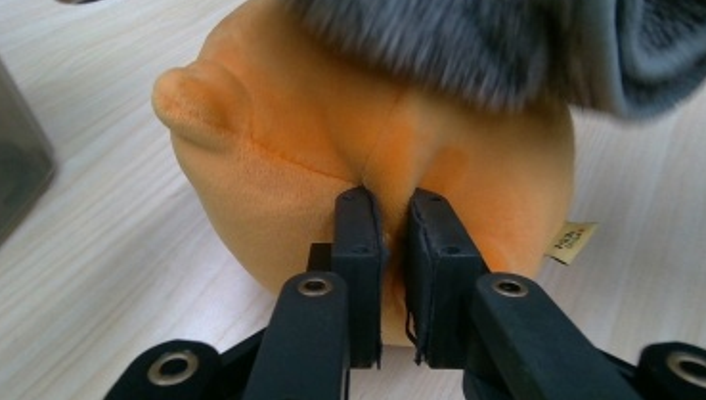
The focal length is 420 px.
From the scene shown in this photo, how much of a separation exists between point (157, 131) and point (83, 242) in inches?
2.84

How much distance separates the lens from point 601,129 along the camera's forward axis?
0.781 ft

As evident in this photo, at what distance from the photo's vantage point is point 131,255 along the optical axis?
0.179 m

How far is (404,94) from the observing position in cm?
11.1

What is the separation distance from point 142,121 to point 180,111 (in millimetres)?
154

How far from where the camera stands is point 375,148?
0.103 meters

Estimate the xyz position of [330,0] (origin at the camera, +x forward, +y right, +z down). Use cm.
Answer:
(7.5, -0.4, -3.6)

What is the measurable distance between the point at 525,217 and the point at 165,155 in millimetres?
180

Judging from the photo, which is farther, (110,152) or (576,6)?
(110,152)

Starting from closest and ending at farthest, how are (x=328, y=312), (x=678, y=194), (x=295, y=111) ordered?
(x=328, y=312), (x=295, y=111), (x=678, y=194)

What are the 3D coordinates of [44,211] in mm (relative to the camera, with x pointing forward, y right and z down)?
(192, -143, 5)

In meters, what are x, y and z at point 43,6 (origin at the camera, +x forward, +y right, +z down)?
(0.307, -0.229, -0.143)

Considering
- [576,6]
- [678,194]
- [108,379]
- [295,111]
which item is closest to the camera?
[576,6]

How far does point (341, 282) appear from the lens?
72 millimetres

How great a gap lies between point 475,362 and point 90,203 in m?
0.191

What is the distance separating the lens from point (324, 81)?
11.7cm

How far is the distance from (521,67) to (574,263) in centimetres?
12.2

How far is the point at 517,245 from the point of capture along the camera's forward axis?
107 mm

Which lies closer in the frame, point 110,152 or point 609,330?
point 609,330

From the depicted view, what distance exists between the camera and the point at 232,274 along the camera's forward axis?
17.5 cm

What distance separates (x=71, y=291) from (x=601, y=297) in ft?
0.718

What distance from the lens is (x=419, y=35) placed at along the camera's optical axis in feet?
0.297
